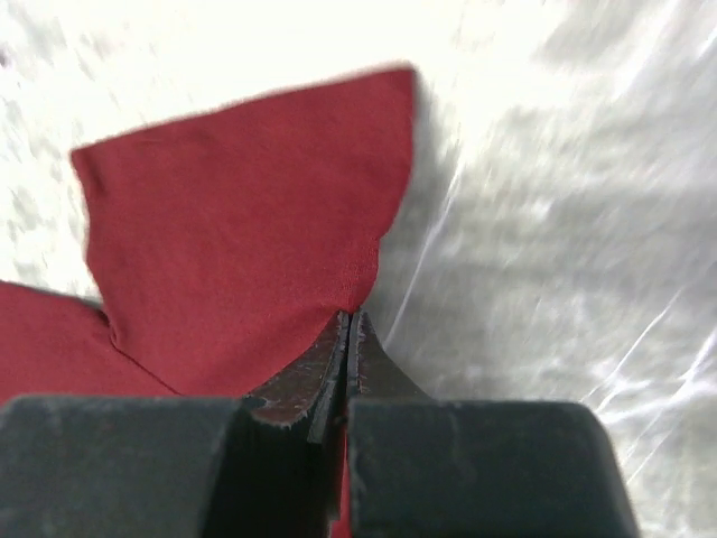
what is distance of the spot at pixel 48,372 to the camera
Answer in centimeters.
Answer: 27.8 centimeters.
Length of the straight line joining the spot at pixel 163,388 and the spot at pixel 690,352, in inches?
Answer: 10.3 inches.
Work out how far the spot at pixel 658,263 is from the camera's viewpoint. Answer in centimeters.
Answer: 16.7 centimeters.
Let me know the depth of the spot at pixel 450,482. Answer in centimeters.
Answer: 3.0 centimeters.
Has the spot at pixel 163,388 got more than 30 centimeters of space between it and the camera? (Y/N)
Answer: N.
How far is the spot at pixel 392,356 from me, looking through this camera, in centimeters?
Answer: 21.2 centimeters.
